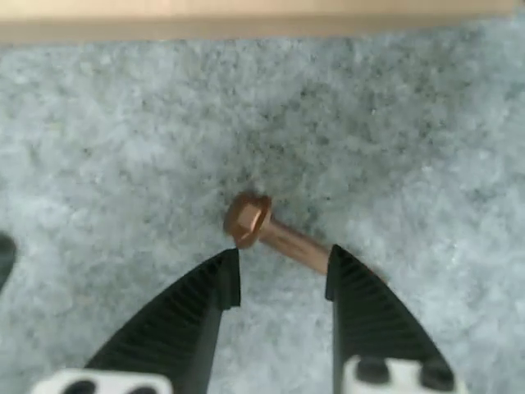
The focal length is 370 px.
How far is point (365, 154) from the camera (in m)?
0.14
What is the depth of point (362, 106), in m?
0.14
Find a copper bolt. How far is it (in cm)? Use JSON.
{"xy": [248, 219], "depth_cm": 12.9}
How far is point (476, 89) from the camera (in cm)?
13.9
